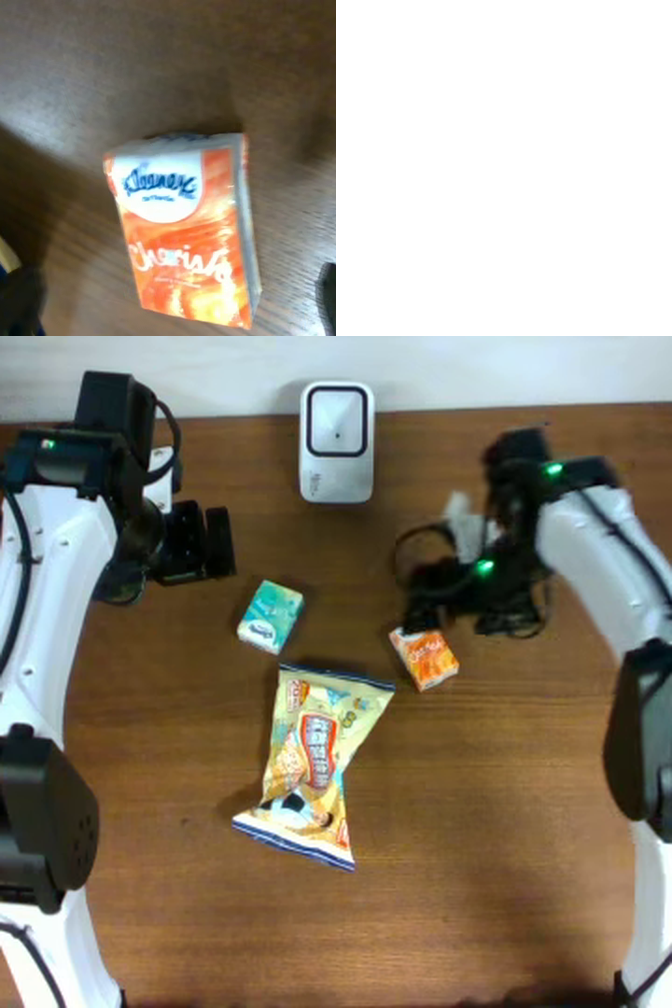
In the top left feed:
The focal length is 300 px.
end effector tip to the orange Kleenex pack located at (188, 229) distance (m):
0.017
